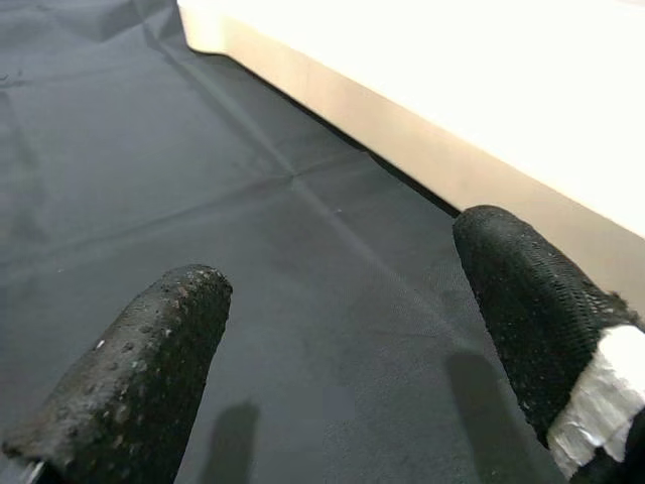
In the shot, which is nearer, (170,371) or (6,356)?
(170,371)

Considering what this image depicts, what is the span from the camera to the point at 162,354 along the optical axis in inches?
2.66

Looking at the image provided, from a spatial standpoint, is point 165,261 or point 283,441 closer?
point 283,441

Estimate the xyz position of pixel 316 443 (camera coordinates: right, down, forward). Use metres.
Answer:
(-0.004, 0.067, 0.135)

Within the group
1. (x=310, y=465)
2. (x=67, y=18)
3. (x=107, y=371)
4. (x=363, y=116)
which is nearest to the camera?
(x=107, y=371)

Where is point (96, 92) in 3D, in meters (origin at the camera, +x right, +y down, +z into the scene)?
(-0.187, -0.118, 0.326)

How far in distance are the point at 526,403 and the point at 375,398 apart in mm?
79

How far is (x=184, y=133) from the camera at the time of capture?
0.28m

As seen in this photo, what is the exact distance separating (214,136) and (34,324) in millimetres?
157

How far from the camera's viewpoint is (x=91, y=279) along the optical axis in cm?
18.6

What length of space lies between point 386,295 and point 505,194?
0.219 feet

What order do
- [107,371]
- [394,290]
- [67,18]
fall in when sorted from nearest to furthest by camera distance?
[107,371] → [394,290] → [67,18]

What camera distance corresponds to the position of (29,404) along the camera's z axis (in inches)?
5.55

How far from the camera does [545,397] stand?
71 millimetres

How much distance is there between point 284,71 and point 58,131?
16.2 cm

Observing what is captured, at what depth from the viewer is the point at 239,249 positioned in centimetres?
20.2

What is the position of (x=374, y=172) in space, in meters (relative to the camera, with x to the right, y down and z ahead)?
(0.027, -0.040, 0.248)

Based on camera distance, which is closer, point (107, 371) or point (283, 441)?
point (107, 371)

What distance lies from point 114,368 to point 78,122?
0.960ft

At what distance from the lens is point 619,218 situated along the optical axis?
0.438 feet

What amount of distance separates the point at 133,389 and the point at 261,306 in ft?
0.38

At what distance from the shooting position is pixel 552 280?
70mm

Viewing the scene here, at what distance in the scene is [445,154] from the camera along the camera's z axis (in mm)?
202
